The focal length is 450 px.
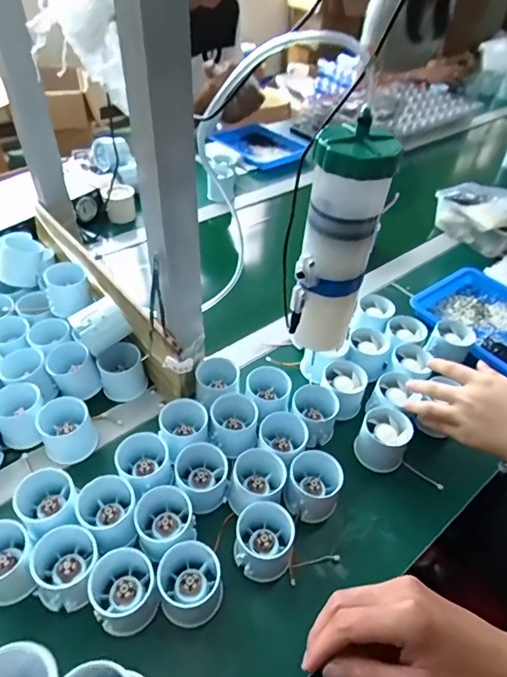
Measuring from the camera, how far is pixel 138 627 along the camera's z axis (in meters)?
0.394

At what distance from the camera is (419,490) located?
1.651ft

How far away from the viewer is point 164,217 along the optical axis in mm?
398

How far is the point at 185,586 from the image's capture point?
39.0 centimetres

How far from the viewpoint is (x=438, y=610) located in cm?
31.8

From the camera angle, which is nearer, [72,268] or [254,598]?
[254,598]

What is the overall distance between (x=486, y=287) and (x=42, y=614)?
75.8 cm

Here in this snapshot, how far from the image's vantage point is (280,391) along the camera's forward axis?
552 millimetres

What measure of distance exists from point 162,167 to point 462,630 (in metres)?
0.406

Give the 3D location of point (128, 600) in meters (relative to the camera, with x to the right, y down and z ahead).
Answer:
(-0.105, 0.220, 0.382)

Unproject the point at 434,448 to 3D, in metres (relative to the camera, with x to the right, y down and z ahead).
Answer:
(0.208, 0.126, 0.522)

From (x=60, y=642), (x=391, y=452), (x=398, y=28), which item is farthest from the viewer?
(x=398, y=28)

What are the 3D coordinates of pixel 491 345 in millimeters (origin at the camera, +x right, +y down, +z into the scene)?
(356, 11, 679)

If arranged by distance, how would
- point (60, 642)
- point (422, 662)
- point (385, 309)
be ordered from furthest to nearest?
point (385, 309)
point (60, 642)
point (422, 662)

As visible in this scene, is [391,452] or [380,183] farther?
[391,452]

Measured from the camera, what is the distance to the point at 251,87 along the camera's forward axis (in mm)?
1228

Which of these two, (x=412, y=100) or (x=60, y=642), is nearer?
(x=60, y=642)

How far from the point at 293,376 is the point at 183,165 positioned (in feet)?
1.060

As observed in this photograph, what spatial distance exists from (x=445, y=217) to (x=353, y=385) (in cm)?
53.6

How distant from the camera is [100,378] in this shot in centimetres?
55.9

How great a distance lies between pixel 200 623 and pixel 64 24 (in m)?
0.566

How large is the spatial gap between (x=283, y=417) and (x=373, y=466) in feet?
0.385

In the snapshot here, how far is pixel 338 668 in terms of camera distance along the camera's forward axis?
0.319 m
